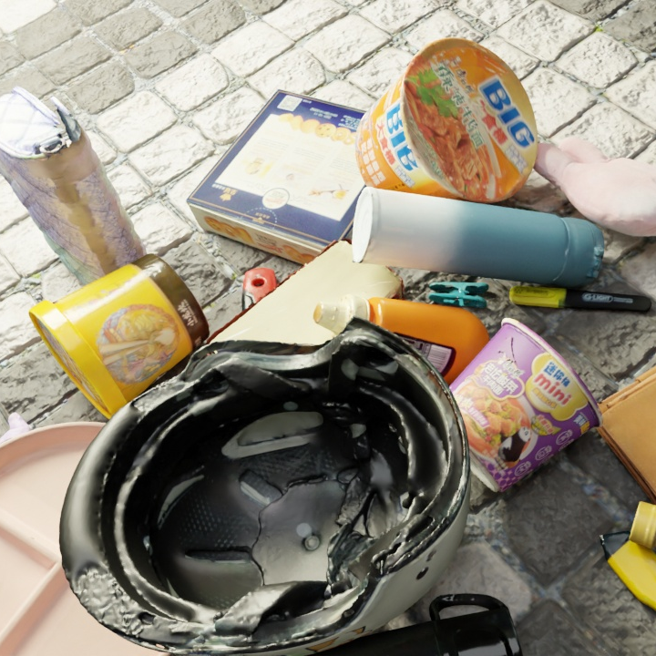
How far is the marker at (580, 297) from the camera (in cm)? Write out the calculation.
Edges: (509, 294), (651, 306)
Physical span across the view ≈ 12.7 cm
Span in the image = √((651 - 509)² + (306 - 294)²) = 143 px
Focal length ≈ 840 px
Distance from the camera = focal length · physical span / span in the image = 840 · 12.7 / 143 = 74.6 cm
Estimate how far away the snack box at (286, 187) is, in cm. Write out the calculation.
Edges: (198, 185), (348, 234)
Physical span across the view ≈ 16.1 cm
Span in the image = √((348 - 198)² + (234 - 185)²) = 158 px
Distance from the camera = focal length · physical span / span in the image = 840 · 16.1 / 158 = 85.6 cm
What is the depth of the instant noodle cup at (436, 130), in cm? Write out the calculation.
Edges: (357, 128), (537, 128)
Physical span across the view ≈ 16.7 cm
Span in the image = 537 - 357 = 180 px
Distance from the camera = focal length · physical span / span in the image = 840 · 16.7 / 180 = 77.9 cm
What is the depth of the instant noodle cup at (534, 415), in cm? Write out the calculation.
Edges: (472, 473), (590, 390)
Physical span across the view ≈ 11.0 cm
Span in the image = √((590 - 472)² + (473 - 390)²) = 144 px
Distance from the camera = focal length · physical span / span in the image = 840 · 11.0 / 144 = 64.2 cm
